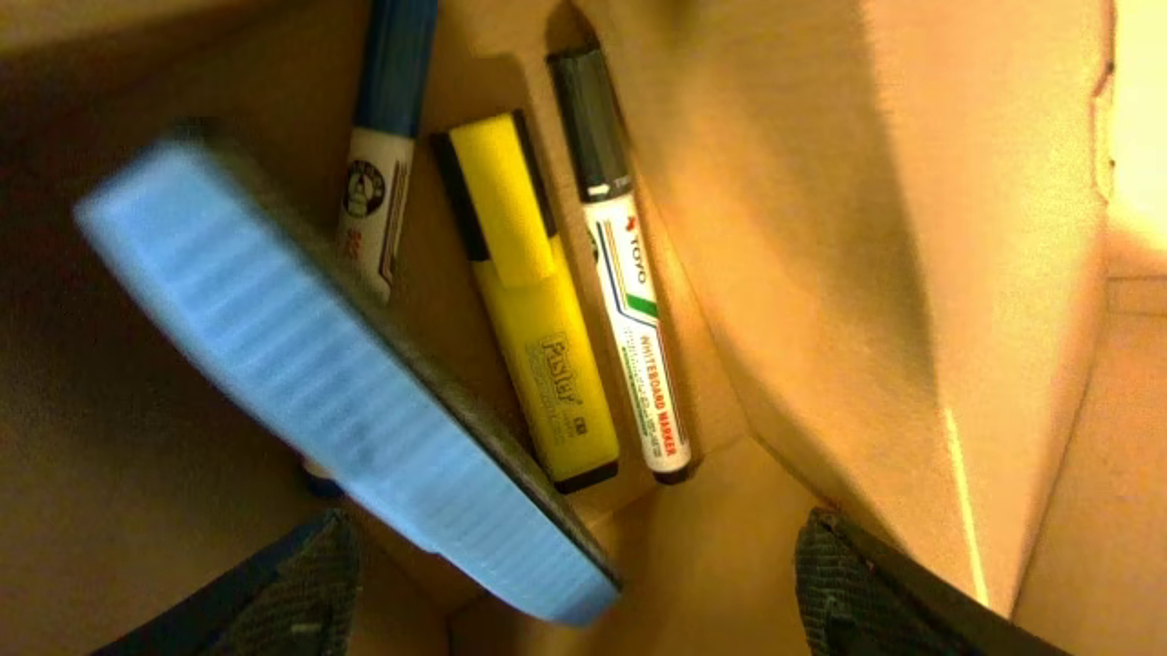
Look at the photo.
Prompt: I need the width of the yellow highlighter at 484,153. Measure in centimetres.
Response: Around 2.5 cm across.

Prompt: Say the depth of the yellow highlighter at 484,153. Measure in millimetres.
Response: Close to 147 mm.

